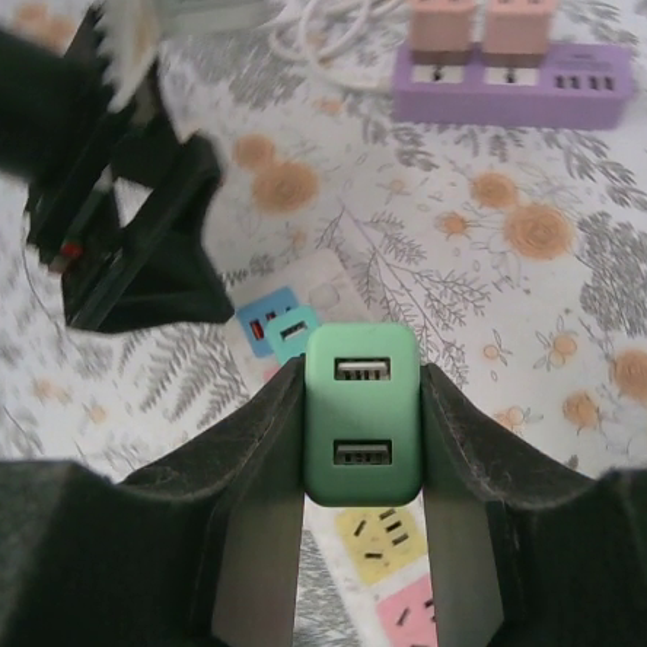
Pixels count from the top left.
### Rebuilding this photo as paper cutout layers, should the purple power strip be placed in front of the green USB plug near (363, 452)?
no

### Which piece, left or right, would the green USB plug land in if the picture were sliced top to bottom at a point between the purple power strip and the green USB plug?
left

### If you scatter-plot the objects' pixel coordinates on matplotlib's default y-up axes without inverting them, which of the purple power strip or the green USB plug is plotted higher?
the green USB plug

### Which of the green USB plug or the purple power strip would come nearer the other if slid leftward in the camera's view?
the purple power strip

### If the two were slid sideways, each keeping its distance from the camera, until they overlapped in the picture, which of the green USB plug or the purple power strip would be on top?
the green USB plug

